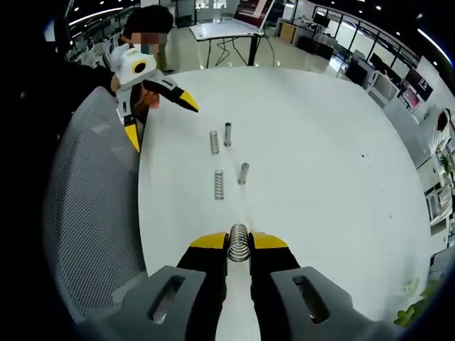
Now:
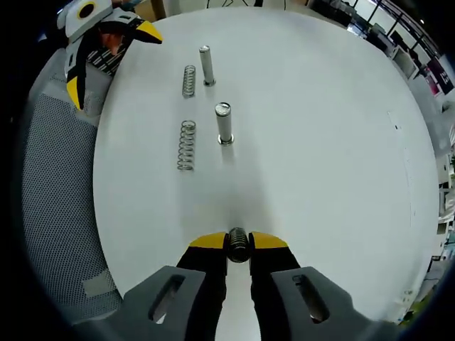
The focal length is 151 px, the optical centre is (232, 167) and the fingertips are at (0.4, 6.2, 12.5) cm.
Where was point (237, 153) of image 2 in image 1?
[249, 189]
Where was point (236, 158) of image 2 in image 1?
[249, 194]
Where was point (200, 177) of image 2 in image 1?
[226, 207]
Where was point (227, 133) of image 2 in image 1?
[243, 177]
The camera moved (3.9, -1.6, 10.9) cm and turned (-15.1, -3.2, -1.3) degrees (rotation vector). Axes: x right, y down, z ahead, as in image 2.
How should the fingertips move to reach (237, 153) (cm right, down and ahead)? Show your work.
Same point in image 1: (249, 189)
Lens distortion: small
Corrected for the turn = (249, 189) rotated by (15.1, 3.2, 1.3) degrees = (258, 149)
Shift in x = 258 - 237 = 21 px
Pixels from centre = 258 - 232 = 26 px
Depth = (focal length × move right - pixels from centre × move ahead) / shift = (151 × 3.9 - 26 × 10.9) / 21 = (588.9 - 283.4) / 21 = 305.5 / 21 = 14.5 cm
Right of the camera = (x - centre x) × depth / focal length = (237 - 232) × 14.5 / 151 = 0.5 cm
Down from the camera = (y - centre y) × depth / focal length = (153 - 167) × 14.5 / 151 = -1.3 cm
From the fingertips = (right, down, depth) - fingertips = (0.5, -1.3, 14.5) - (0.4, 6.2, 12.5) = (0.1, -7.5, 2.0) cm
Between the fingers? no
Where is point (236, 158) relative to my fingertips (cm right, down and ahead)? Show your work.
Same point in image 1: (249, 194)
Lens distortion: small
Corrected for the turn = (249, 194) rotated by (15.1, 3.2, 1.3) degrees = (257, 154)
Shift in x = 257 - 236 = 21 px
Pixels from centre = 257 - 232 = 25 px
Depth = (focal length × move right - pixels from centre × move ahead) / shift = (151 × 3.9 - 25 × 10.9) / 21 = (588.9 - 272.5) / 21 = 316.4 / 21 = 15.1 cm
Right of the camera = (x - centre x) × depth / focal length = (236 - 232) × 15.1 / 151 = 0.4 cm
Down from the camera = (y - centre y) × depth / focal length = (158 - 167) × 15.1 / 151 = -0.9 cm
From the fingertips = (right, down, depth) - fingertips = (0.4, -0.9, 15.1) - (0.4, 6.2, 12.5) = (0.0, -7.1, 2.6) cm
Between the fingers? no
